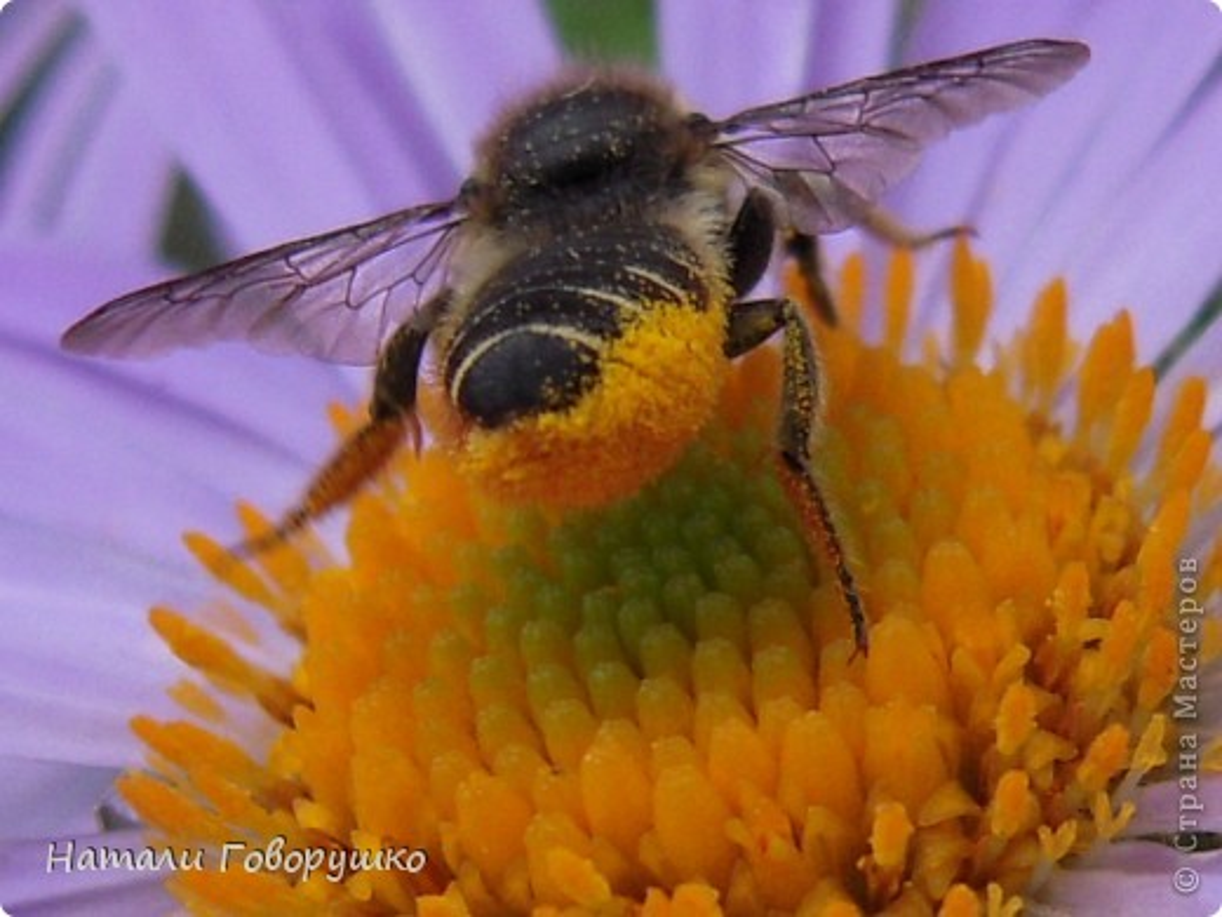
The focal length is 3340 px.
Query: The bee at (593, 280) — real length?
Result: 1.8 centimetres
